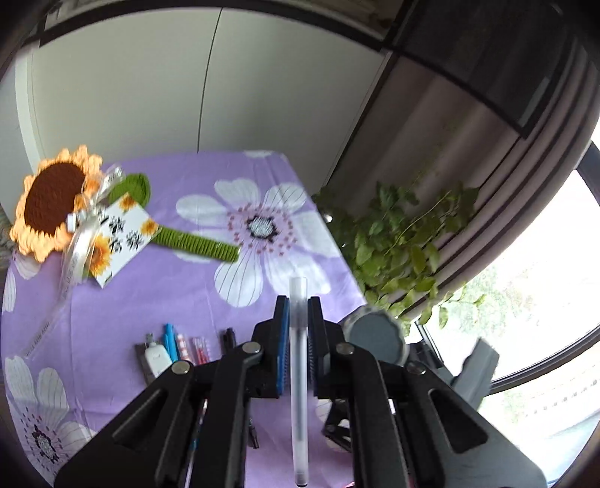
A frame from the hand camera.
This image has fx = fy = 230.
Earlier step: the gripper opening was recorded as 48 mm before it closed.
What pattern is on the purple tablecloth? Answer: The purple tablecloth has large white flowers printed on it.
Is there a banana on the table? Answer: No, there is no banana on the table.
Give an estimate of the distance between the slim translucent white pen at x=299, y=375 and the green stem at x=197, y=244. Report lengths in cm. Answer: 21.5 centimeters
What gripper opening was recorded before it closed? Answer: The recorded gripper opening was 48 mm.
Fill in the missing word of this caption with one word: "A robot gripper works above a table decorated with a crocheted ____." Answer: Sunflower
